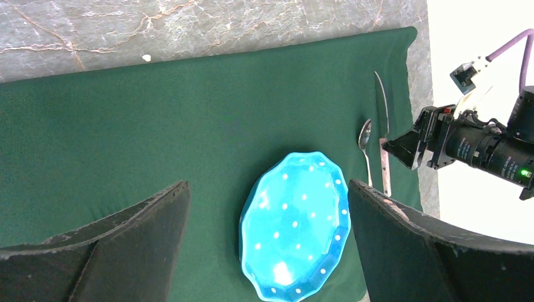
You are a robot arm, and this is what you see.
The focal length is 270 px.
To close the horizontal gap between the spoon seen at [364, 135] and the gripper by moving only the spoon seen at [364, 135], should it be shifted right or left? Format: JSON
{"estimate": "left"}

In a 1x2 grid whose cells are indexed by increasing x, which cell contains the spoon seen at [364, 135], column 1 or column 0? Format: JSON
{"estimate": "column 1"}

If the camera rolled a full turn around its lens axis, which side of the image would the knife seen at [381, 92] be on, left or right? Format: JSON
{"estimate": "right"}

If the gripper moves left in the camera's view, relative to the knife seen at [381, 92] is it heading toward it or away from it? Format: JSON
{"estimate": "away from it"}

